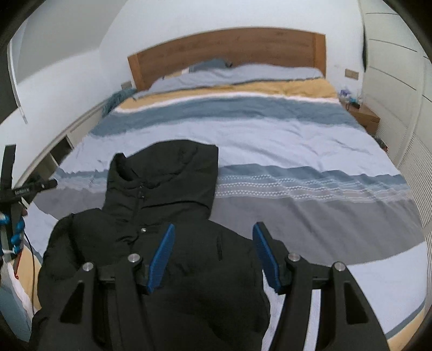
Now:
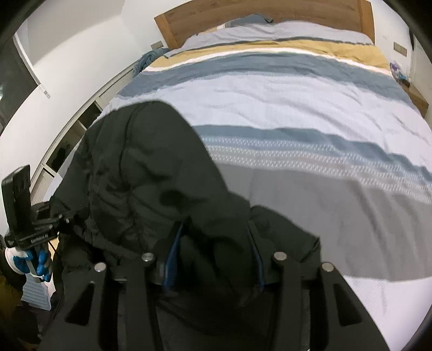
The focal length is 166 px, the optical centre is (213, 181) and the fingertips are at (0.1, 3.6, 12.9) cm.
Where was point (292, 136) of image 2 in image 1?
[236, 171]
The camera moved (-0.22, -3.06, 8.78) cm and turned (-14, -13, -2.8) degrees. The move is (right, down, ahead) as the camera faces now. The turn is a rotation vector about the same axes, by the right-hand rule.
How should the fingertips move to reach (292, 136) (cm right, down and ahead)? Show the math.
Match in image 1: (236, 171)
Lens distortion: too large to triangulate
Depth ≈ 29.4 cm
Right of the camera ≈ 15.7 cm
Down from the camera ≈ -8.9 cm
Offset = (right, down, depth) - fingertips = (15.7, -8.9, 29.4) - (0.1, 3.6, 12.9) = (15.6, -12.5, 16.5) cm
Between the fingers? no
